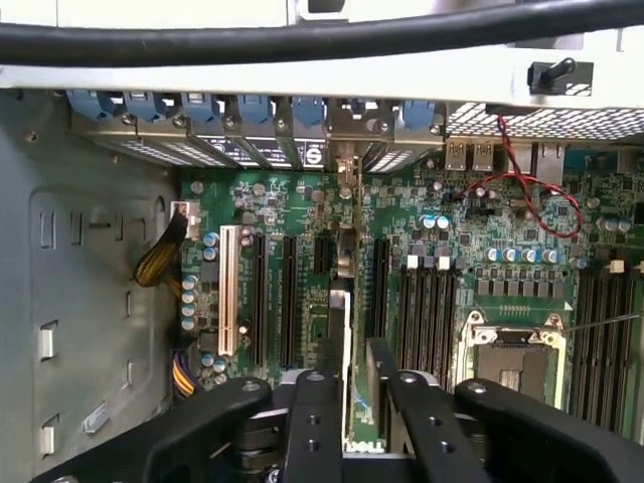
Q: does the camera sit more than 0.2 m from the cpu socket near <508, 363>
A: Yes.
